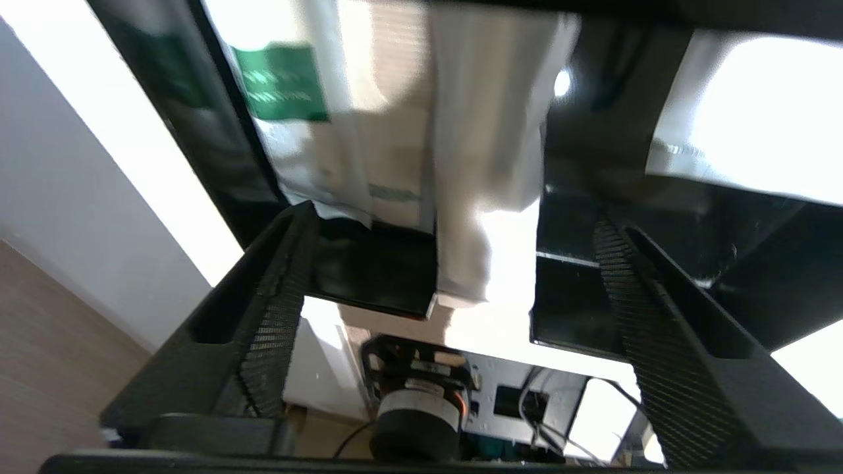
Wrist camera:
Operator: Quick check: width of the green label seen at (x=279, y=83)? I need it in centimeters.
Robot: 2.5 cm
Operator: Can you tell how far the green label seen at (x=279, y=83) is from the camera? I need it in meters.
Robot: 0.135 m
